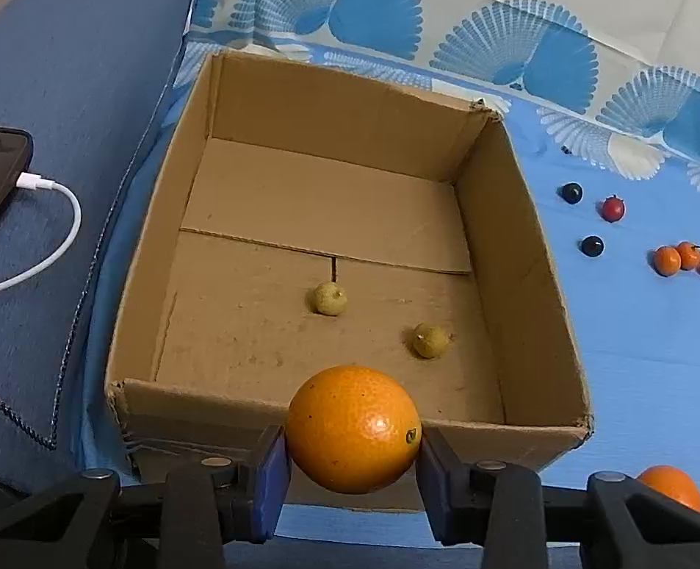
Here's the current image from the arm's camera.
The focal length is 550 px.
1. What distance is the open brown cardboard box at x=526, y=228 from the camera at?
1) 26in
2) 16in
2
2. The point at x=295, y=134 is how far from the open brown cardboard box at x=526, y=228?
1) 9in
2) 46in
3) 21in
1
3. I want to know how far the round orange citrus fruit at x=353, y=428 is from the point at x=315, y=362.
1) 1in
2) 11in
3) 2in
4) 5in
2
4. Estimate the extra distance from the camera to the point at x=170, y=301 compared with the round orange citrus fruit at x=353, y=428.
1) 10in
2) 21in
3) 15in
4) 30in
1
